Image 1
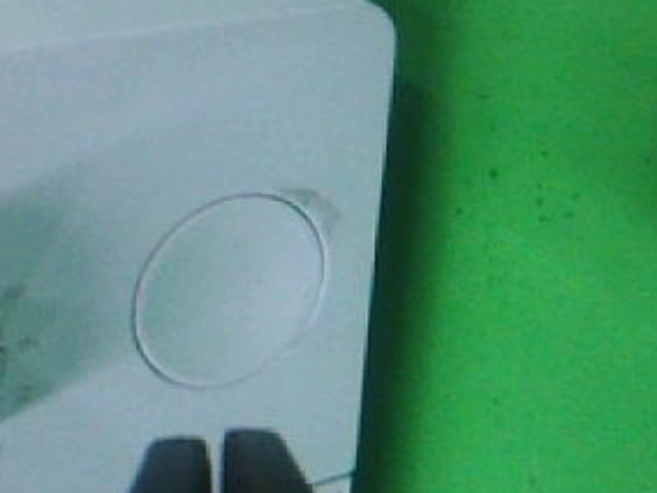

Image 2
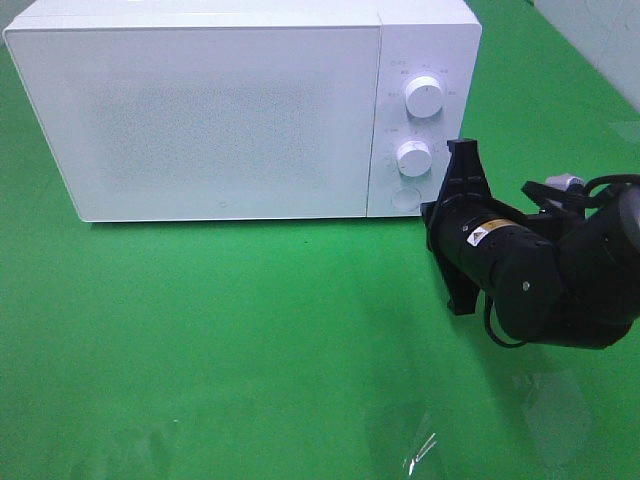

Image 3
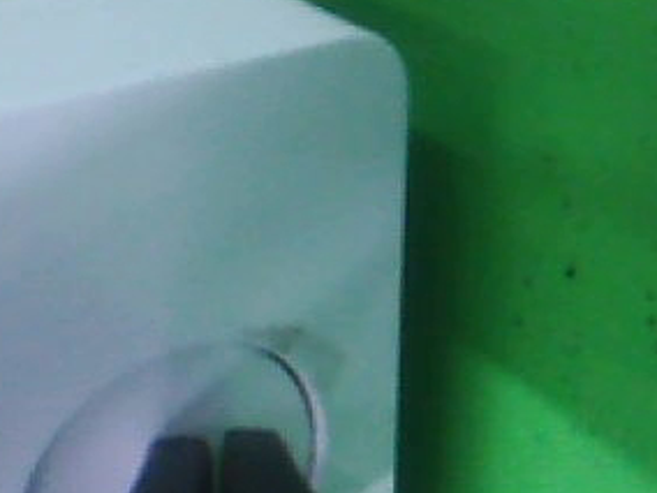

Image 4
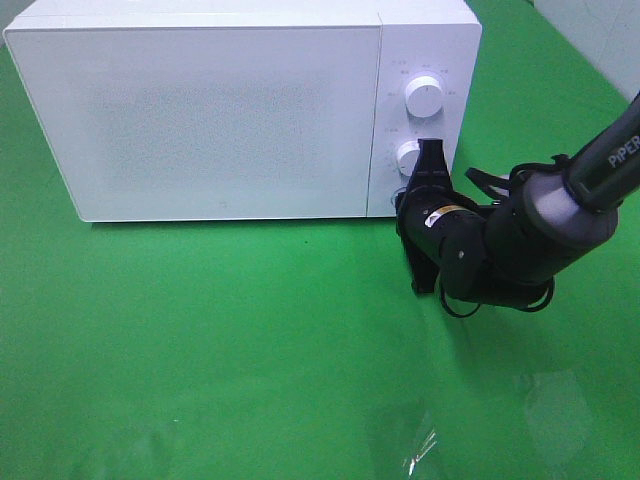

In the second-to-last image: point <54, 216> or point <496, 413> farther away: point <496, 413>
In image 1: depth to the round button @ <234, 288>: 179 mm
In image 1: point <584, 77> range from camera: 162 mm
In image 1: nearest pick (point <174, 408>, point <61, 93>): point <61, 93>
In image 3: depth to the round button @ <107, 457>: 110 mm
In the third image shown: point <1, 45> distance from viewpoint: 106 mm
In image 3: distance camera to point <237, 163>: 106 mm
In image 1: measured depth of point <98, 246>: 164 mm
